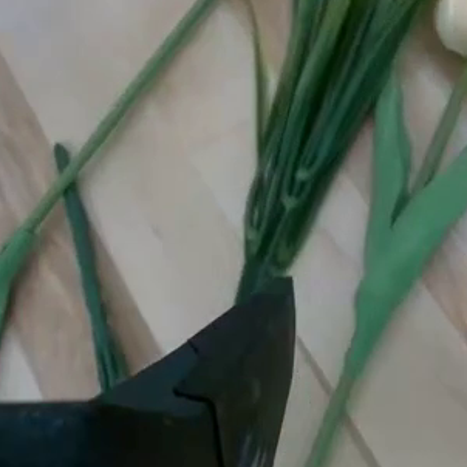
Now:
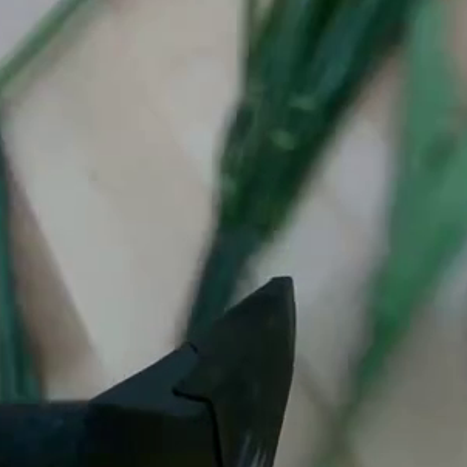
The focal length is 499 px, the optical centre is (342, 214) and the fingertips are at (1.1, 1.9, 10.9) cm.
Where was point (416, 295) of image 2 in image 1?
[389, 307]
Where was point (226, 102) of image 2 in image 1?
[248, 176]
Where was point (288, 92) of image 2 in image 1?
[293, 167]
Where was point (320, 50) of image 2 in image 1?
[313, 134]
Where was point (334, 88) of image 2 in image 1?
[325, 162]
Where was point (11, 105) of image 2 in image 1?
[88, 178]
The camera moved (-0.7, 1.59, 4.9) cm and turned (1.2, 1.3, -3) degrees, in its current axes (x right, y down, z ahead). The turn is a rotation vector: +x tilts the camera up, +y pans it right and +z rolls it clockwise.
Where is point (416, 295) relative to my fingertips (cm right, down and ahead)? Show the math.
Match in image 1: (389, 307)
Lens distortion: small
Corrected for the turn = (389, 307) rotated by (-1.2, -1.3, 3) degrees = (373, 320)
Disparity in x = 373 - 416 = -43 px
Pixels from centre = 373 - 342 = 31 px
Depth = (focal length * move right - pixels from centre * move ahead) / disparity = (499 * (-0.7) - 31 * 4.9) / (-43) = (-349.3 - 151.9) / (-43) = -501.2 / (-43) = 11.7 cm
Right of the camera = (x - centre x) * depth / focal length = (416 - 342) * 11.7 / 499 = 1.7 cm
Down from the camera = (y - centre y) * depth / focal length = (295 - 214) * 11.7 / 499 = 1.9 cm
From the fingertips = (right, down, depth) - fingertips = (1.7, 1.9, 11.7) - (1.1, 1.9, 10.9) = (0.6, 0.0, 0.8) cm
Would closing now pinch that exact spot? maybe
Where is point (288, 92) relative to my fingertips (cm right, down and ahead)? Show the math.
Match in image 1: (293, 167)
Lens distortion: small
Corrected for the turn = (293, 167) rotated by (-1.2, -1.3, 3) degrees = (284, 175)
Disparity in y = 175 - 92 = 83 px
Pixels from centre = 175 - 214 = -39 px
Depth = (focal length * move down - pixels from centre * move ahead) / disparity = (499 * 1.59 - (-39) * 4.9) / 83 = (793.41 - (-191.1)) / 83 = 984.51 / 83 = 11.9 cm
Right of the camera = (x - centre x) * depth / focal length = (288 - 342) * 11.9 / 499 = -1.3 cm
Down from the camera = (y - centre y) * depth / focal length = (92 - 214) * 11.9 / 499 = -2.9 cm
From the fingertips = (right, down, depth) - fingertips = (-1.3, -2.9, 11.9) - (1.1, 1.9, 10.9) = (-2.4, -4.8, 1.0) cm
Would closing now pinch that exact spot? no
